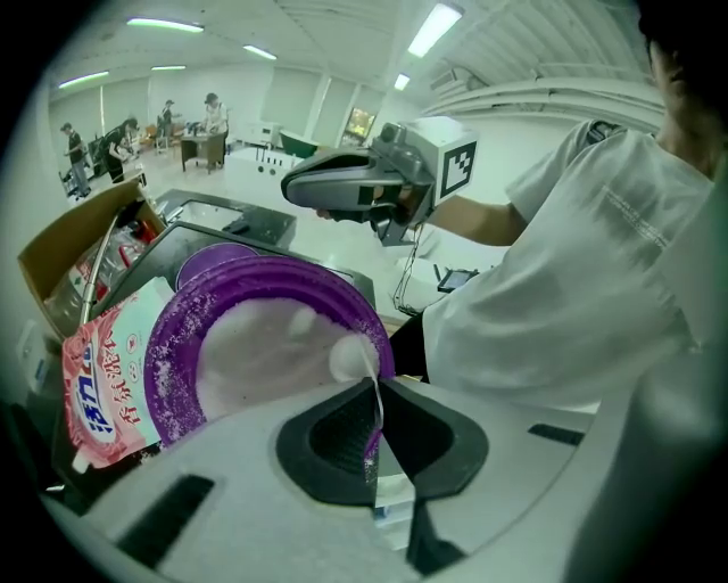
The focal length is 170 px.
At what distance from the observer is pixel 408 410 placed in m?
0.074

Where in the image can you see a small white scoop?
(347, 355)

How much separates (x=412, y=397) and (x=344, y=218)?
0.680 ft

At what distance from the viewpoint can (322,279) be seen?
157 mm

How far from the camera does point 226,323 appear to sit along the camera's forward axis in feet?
0.437

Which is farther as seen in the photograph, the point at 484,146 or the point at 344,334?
the point at 484,146

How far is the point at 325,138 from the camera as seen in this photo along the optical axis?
3714 mm

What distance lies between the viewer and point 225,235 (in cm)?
32.0

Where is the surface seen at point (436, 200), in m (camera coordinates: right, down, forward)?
(0.069, -0.096, 0.163)

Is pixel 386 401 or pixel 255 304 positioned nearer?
pixel 386 401

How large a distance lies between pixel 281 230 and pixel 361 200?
0.828 metres

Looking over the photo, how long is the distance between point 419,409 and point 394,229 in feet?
0.645

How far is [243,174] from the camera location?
1.968m

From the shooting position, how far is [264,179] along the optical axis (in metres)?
2.069

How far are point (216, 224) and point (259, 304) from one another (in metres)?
0.983

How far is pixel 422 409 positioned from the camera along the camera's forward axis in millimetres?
66

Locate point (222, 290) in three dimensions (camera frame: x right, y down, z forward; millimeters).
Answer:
(-128, -1, 122)

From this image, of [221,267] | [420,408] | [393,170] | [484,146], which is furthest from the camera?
[484,146]
